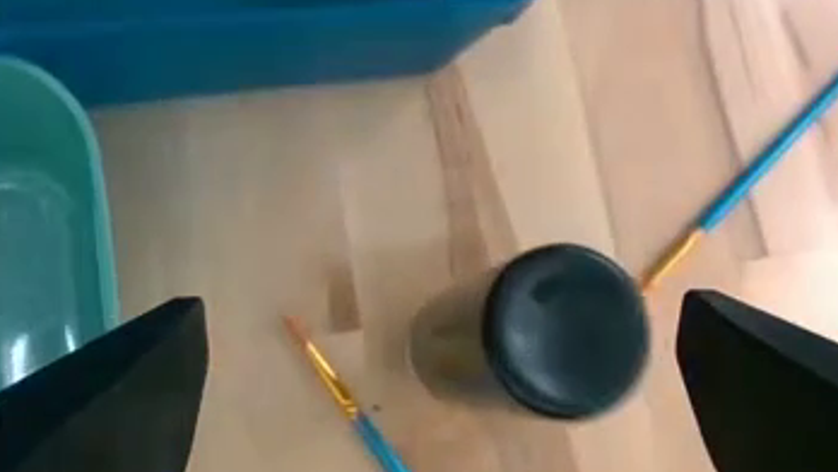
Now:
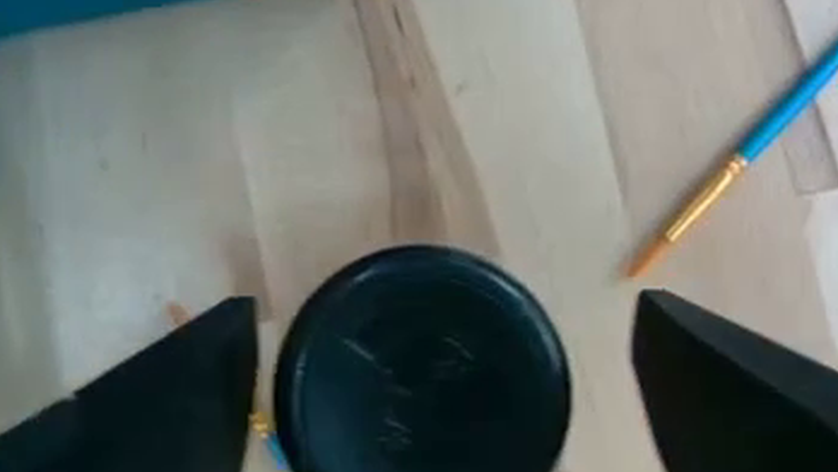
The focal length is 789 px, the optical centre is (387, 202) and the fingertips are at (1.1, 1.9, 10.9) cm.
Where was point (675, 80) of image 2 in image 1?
[653, 171]
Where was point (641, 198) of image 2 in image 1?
[630, 254]
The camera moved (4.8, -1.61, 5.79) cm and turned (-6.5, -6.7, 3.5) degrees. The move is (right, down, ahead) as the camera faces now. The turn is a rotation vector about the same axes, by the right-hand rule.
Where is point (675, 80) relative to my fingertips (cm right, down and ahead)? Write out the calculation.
Match in image 1: (653, 171)
Lens distortion: small
Corrected for the turn = (653, 171) rotated by (6.5, 6.7, -3.5) degrees = (759, 57)
Disparity in x = 759 - 675 = 84 px
Pixels from centre = 759 - 387 = 372 px
Depth = (focal length · move right - pixels from centre · move ahead) / disparity = (789 · 4.8 - 372 · 5.79) / 84 = (3787.2 - 2153.88) / 84 = 1633.32 / 84 = 19.4 cm
Right of the camera = (x - centre x) · depth / focal length = (675 - 387) · 19.4 / 789 = 7.1 cm
Down from the camera = (y - centre y) · depth / focal length = (80 - 202) · 19.4 / 789 = -3.0 cm
From the fingertips = (right, down, depth) - fingertips = (7.1, -3.0, 19.4) - (1.1, 1.9, 10.9) = (6.0, -4.9, 8.5) cm
Would the fingertips close on that exact spot? no
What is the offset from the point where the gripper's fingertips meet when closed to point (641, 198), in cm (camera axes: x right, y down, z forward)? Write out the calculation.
Match in image 1: (630, 254)
Lens distortion: small
Corrected for the turn = (630, 254) rotated by (6.5, 6.7, -3.5) degrees = (735, 146)
Disparity in x = 735 - 641 = 94 px
Pixels from centre = 735 - 387 = 348 px
Depth = (focal length · move right - pixels from centre · move ahead) / disparity = (789 · 4.8 - 348 · 5.79) / 94 = (3787.2 - 2014.92) / 94 = 1772.28 / 94 = 18.9 cm
Right of the camera = (x - centre x) · depth / focal length = (641 - 387) · 18.9 / 789 = 6.1 cm
Down from the camera = (y - centre y) · depth / focal length = (198 - 202) · 18.9 / 789 = -0.1 cm
From the fingertips = (right, down, depth) - fingertips = (6.1, -0.1, 18.9) - (1.1, 1.9, 10.9) = (5.0, -2.0, 8.0) cm
Would the fingertips close on that exact spot? no
